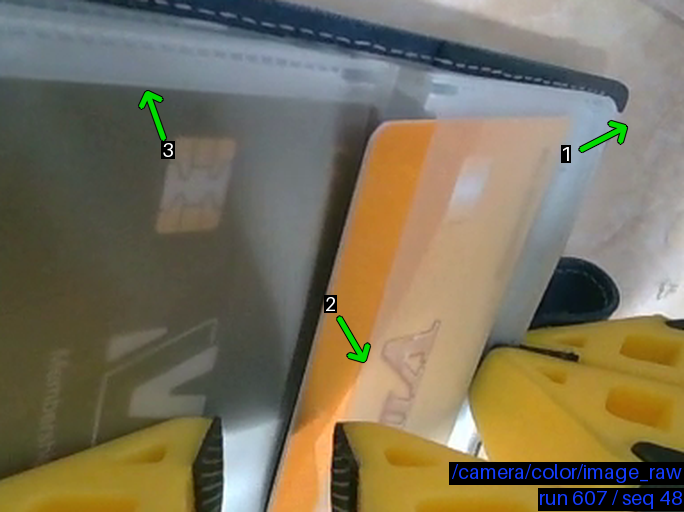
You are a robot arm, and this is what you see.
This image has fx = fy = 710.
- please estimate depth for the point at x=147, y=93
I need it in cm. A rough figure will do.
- Around 7 cm
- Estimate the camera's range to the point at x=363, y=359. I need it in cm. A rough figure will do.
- Around 11 cm
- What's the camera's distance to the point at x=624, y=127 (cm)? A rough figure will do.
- Around 16 cm
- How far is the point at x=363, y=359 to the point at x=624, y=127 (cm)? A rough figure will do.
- Around 9 cm
